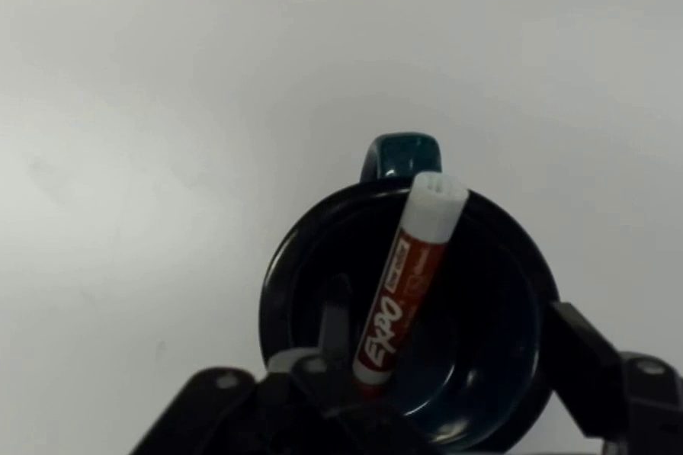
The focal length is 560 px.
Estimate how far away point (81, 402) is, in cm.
25.8
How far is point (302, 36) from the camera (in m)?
0.307
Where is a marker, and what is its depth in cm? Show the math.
Pixel: (399, 286)
Endpoints: (381, 275), (427, 290)
Apparent size = √((427 - 381)² + (290 - 275)²) = 48 px
Physical size ≈ 1.7 cm
Distance from the camera = focal length × physical size / apparent size = 560 × 1.7 / 48 = 19.8 cm
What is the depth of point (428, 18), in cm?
31.7
